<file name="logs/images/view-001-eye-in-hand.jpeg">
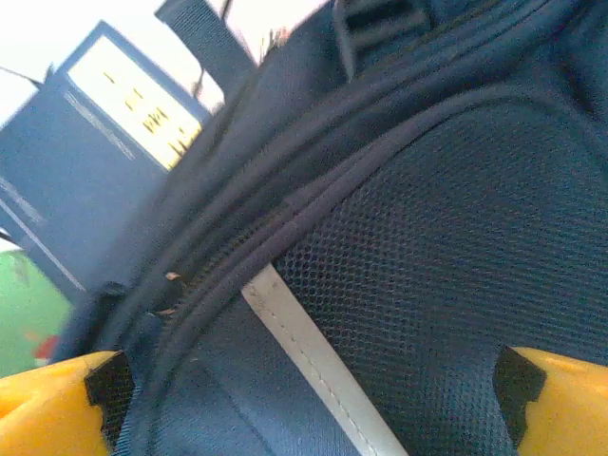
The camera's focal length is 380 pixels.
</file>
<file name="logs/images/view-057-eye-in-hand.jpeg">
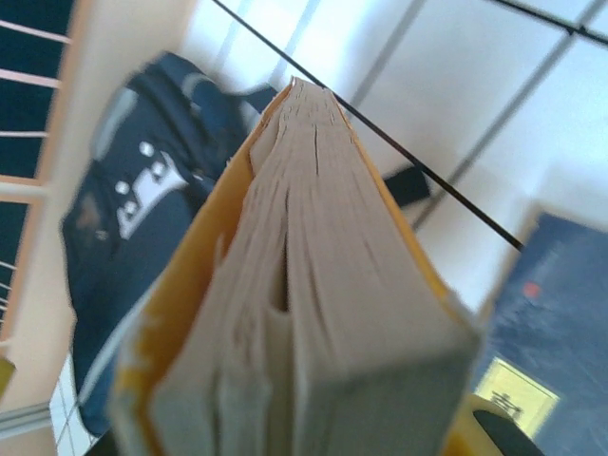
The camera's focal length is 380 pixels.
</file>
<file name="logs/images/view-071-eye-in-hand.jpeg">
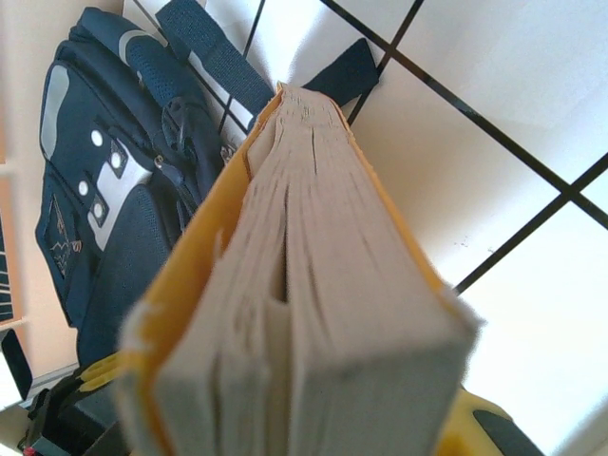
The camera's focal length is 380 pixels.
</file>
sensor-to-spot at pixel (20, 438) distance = 25 cm
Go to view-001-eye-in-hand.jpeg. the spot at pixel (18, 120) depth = 23 cm
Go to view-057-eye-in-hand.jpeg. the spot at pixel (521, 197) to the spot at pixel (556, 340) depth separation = 3 cm
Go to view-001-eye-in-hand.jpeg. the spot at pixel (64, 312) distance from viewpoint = 24 cm
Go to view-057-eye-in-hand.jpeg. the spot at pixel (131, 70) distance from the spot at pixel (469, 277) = 48 cm
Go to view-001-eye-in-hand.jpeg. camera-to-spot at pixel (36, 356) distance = 24 cm
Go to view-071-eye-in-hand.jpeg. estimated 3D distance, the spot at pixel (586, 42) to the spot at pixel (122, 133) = 30 cm
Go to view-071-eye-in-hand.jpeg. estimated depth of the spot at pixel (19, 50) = 37 cm
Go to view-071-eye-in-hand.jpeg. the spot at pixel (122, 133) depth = 31 cm
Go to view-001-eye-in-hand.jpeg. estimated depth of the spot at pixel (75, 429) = 7 cm
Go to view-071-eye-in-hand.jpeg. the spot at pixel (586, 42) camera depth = 13 cm
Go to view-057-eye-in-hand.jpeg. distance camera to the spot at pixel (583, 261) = 17 cm
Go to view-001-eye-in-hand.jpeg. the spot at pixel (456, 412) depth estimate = 13 cm
